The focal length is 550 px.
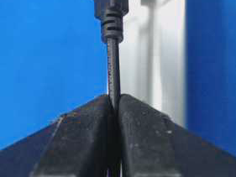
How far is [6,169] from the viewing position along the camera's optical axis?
0.283 feet

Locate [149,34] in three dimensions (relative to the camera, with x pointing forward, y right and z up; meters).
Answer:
(0.220, 0.013, 0.022)

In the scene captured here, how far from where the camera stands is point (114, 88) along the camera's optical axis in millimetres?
159

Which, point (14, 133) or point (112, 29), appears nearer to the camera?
point (112, 29)

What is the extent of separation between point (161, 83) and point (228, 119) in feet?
0.125

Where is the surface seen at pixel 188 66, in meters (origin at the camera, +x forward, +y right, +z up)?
(0.239, 0.031, 0.010)

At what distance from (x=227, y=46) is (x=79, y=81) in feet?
0.221

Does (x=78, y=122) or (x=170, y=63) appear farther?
(x=170, y=63)

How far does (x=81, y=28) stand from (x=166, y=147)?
152mm

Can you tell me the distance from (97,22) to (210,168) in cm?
16.5

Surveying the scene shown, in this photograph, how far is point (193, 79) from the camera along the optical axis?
0.237 metres

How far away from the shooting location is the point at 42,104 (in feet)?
0.764

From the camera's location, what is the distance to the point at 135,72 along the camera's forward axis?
0.703 ft

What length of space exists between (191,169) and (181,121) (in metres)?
0.122

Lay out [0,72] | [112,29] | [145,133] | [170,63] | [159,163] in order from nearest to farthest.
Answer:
[159,163], [145,133], [112,29], [170,63], [0,72]

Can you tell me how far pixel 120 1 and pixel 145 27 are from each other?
2.10 inches

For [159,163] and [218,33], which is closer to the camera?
[159,163]

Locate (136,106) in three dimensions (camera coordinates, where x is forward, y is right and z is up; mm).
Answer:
(138, 5, -5)

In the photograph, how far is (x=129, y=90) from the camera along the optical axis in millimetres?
211

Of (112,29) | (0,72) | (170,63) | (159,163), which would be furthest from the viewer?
(0,72)

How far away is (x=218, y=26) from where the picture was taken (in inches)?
9.69

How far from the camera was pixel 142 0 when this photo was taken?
0.733ft

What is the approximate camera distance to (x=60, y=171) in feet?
0.279
